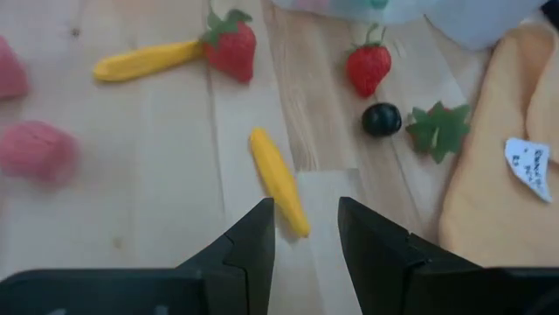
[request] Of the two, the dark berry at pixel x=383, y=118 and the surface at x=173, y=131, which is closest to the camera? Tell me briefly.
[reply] The surface at x=173, y=131.
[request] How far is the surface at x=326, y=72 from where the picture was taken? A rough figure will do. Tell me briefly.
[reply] Estimated at 21 centimetres.
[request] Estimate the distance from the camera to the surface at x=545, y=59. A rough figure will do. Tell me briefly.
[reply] About 27 centimetres from the camera.
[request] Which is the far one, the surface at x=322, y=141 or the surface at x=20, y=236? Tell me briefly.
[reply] The surface at x=322, y=141 is farther.
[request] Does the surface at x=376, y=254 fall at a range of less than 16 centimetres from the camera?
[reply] Yes.
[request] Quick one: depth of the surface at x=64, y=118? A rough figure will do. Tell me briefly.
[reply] The depth is 14 centimetres.
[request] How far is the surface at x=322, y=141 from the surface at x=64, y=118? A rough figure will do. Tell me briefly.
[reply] About 14 centimetres, straight-line.
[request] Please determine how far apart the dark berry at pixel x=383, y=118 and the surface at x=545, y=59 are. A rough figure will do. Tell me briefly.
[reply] It's about 21 centimetres.
